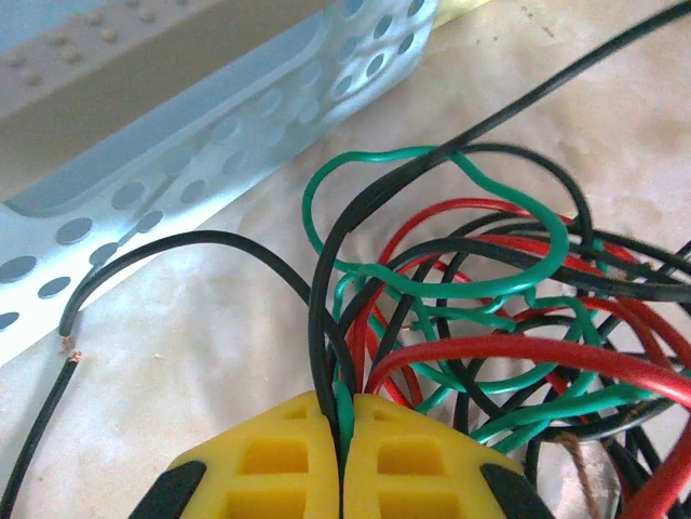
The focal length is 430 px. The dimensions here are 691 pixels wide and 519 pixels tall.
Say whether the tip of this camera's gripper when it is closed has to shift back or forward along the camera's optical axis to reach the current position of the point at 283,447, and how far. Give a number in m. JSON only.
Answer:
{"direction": "back", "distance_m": 0.023}

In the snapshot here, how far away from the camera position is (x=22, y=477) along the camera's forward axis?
0.114 m

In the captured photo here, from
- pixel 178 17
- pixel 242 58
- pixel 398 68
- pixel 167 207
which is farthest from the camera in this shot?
pixel 398 68

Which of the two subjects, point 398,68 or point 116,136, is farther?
point 398,68

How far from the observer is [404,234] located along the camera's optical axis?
0.135 meters

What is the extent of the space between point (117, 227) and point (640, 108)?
0.198 m

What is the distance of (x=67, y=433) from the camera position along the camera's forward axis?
119mm

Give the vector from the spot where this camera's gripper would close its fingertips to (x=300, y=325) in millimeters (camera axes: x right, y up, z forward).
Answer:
(-13, 15, 40)

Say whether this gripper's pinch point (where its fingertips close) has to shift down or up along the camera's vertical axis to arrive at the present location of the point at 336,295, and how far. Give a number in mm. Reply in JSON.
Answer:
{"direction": "up", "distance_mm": 24}

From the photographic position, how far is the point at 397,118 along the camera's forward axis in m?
0.164

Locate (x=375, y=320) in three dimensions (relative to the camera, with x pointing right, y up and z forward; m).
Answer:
(0.010, -0.016, 0.119)

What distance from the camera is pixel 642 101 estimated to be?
0.567 feet

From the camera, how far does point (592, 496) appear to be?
0.118 m

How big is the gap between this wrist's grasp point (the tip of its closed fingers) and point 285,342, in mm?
43

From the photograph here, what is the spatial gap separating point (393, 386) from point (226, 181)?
78mm

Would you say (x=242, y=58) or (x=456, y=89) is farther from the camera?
(x=456, y=89)

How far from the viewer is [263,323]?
13.3 cm

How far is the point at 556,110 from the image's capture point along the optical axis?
0.169 m

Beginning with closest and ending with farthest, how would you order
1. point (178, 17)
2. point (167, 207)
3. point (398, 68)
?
point (178, 17) < point (167, 207) < point (398, 68)

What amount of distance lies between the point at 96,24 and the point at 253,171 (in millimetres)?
75

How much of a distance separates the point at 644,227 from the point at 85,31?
173 mm

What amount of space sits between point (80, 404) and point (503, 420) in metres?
0.116

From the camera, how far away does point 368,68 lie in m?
0.138

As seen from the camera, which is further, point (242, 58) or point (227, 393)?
point (227, 393)

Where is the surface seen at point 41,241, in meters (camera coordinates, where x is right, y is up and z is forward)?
(-0.066, 0.005, 0.093)

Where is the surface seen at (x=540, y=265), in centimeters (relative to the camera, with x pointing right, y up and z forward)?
(3.9, 0.0, 8.1)

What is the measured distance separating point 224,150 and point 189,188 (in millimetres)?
15
